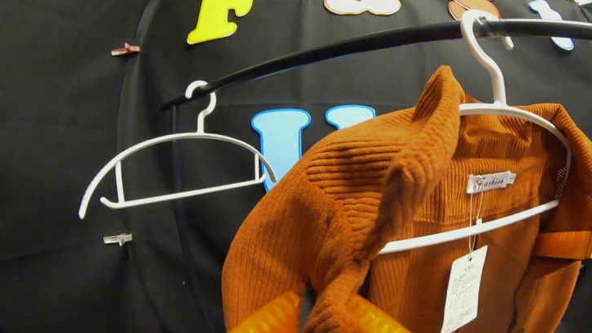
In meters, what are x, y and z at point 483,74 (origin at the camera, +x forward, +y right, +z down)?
(0.585, 0.548, -0.315)

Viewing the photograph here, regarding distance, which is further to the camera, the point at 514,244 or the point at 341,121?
the point at 341,121

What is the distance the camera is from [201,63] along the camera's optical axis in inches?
30.09

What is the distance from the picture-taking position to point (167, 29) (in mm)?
784

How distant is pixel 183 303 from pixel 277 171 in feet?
2.305

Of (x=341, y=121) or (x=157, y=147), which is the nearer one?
(x=341, y=121)

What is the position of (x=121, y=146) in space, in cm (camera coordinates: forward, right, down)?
(78.1, -62.4, -7.9)

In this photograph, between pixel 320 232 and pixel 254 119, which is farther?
pixel 254 119

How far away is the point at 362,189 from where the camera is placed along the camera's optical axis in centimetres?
11.8

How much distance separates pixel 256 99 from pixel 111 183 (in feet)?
1.991

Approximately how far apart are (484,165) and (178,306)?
1.074 metres

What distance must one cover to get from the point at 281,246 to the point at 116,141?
914 mm

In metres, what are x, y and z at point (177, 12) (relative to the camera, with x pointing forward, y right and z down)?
(0.777, -0.481, -0.675)

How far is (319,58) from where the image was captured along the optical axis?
23.0 centimetres

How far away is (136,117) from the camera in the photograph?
0.802 meters

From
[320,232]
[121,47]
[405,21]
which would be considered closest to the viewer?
[320,232]

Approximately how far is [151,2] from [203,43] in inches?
19.21

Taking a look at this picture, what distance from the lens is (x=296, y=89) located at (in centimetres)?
70.2

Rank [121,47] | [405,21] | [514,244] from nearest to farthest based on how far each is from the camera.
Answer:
[514,244] → [405,21] → [121,47]

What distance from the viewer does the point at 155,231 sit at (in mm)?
809

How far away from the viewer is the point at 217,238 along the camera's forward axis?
0.778 m

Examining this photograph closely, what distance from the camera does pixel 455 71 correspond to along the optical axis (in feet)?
1.994

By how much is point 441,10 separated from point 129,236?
4.536 feet
